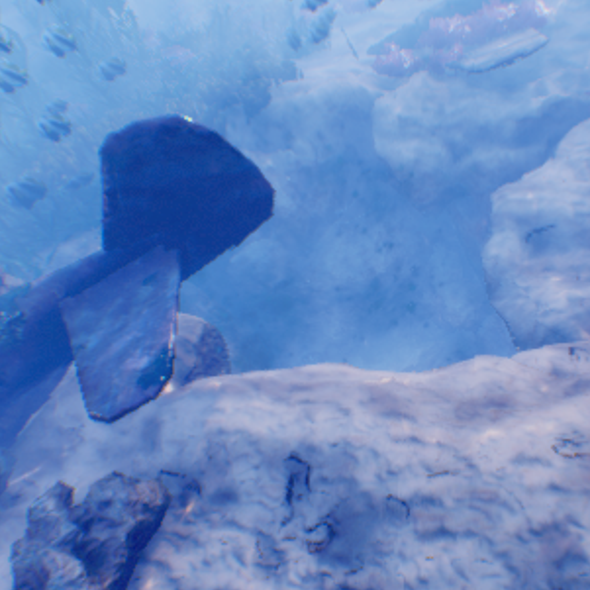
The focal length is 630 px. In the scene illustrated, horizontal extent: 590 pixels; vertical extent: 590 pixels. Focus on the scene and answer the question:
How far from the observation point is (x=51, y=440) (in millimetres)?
8619

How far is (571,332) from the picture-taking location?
8.64 m

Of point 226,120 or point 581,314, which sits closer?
point 581,314

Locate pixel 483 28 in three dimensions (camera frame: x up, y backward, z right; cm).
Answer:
(708, -1632, 506)

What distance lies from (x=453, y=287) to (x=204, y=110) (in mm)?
7540

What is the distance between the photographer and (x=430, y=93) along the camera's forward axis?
48.9ft

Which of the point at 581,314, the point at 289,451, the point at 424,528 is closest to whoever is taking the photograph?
the point at 424,528

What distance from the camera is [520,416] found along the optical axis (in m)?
5.91

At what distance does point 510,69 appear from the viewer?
15380 mm

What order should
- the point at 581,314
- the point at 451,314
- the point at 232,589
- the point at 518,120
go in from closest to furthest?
the point at 232,589 → the point at 581,314 → the point at 518,120 → the point at 451,314

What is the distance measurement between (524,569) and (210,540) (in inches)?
123

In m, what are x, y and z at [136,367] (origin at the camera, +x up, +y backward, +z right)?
(-0.72, -6.51, -1.50)

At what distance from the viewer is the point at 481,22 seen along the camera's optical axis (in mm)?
16361

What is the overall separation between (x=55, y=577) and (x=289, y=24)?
22.1m

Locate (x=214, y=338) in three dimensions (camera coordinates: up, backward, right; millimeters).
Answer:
(-641, -9427, -1090)

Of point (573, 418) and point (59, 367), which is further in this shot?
point (59, 367)

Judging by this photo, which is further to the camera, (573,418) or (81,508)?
(81,508)

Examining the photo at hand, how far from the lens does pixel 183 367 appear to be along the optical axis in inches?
345

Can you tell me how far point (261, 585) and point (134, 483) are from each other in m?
1.63

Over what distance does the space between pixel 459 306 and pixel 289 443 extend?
9.97 m

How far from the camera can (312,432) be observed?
645 centimetres

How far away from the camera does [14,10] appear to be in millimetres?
24489

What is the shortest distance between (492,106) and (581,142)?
2.41m
